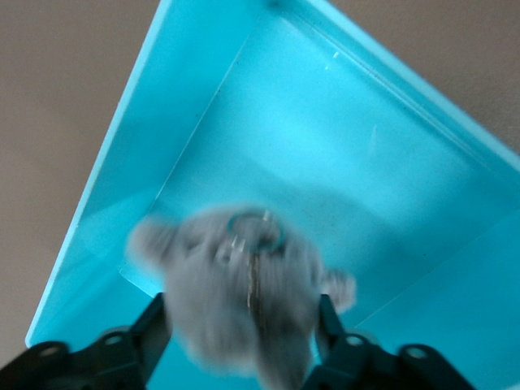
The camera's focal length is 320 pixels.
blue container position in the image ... [123, 155]
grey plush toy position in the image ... [240, 305]
